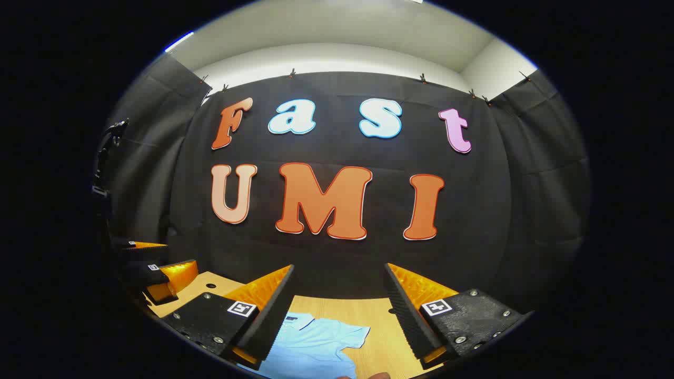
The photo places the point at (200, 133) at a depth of 60 cm.
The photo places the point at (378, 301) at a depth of 59 cm.
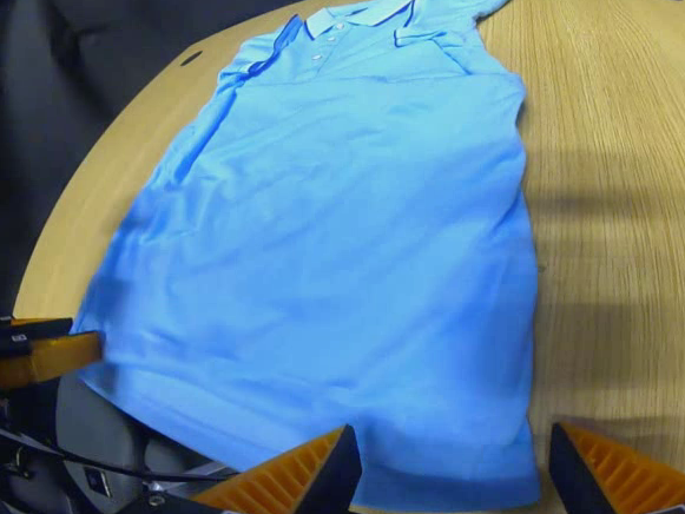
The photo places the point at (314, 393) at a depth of 17 cm.
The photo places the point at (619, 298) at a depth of 13 cm.
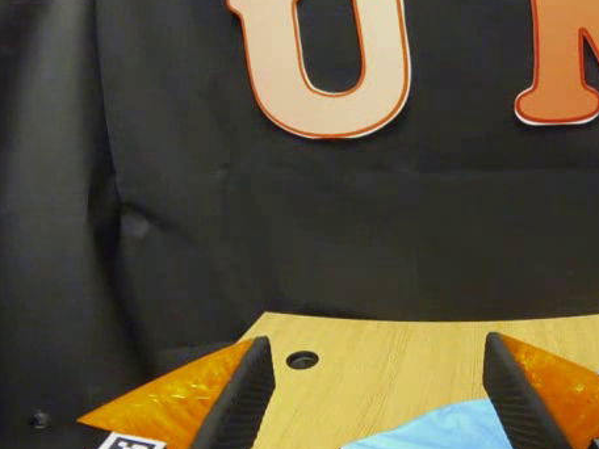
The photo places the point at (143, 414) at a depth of 10 cm.
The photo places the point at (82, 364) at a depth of 73 cm.
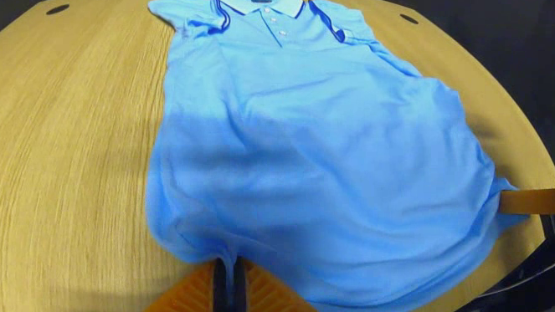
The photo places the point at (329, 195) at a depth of 19 cm.
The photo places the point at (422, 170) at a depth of 22 cm.
